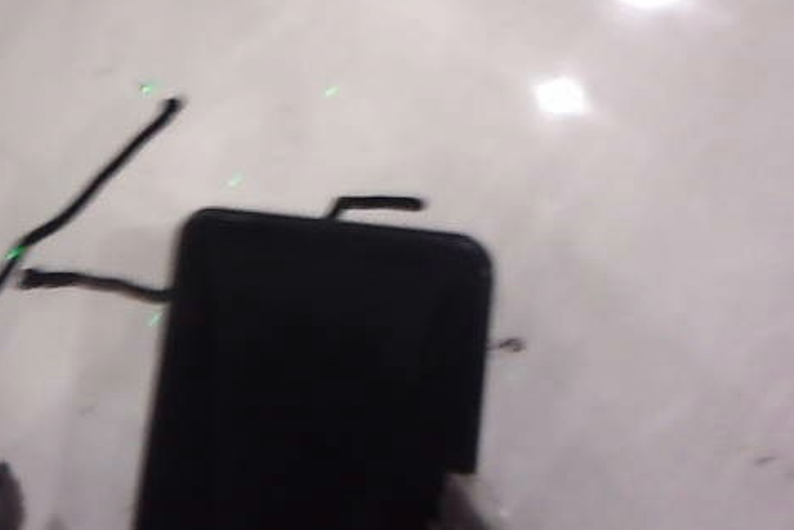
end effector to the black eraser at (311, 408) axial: 1.2 inches.
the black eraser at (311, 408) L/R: Right.
